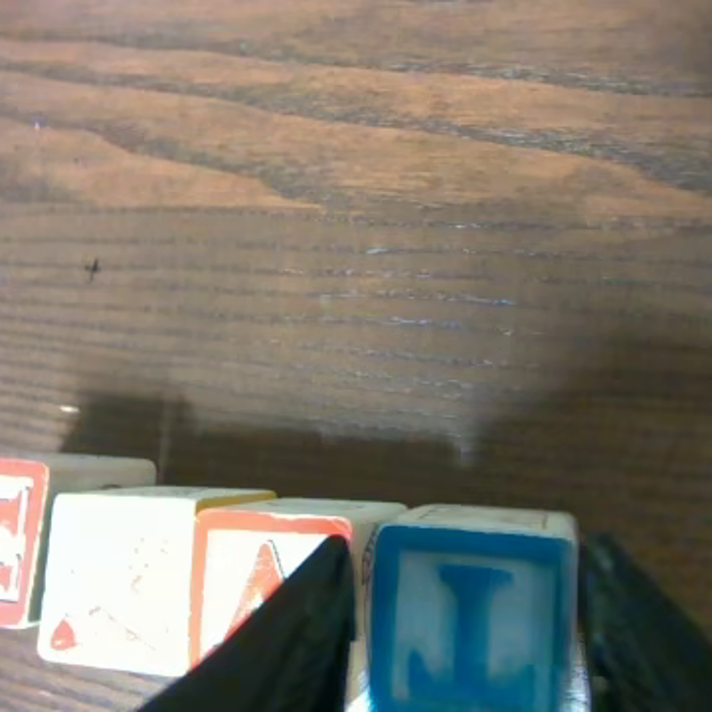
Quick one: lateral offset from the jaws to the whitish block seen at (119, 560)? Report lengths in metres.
Left: 0.059 m.
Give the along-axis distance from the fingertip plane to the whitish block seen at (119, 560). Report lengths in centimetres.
1.4 cm.
